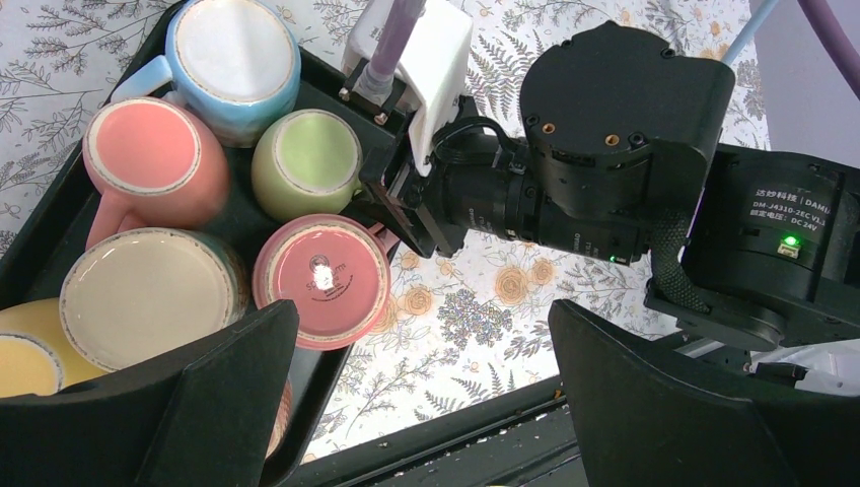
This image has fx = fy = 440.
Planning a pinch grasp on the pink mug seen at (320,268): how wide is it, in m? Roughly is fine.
Probably around 0.08 m.
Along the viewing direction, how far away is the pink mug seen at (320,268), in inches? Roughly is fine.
That's 11 in.
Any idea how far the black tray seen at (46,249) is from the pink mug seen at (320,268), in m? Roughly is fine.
Around 0.21 m, point to point.
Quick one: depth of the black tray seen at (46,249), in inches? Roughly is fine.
Roughly 12 in.
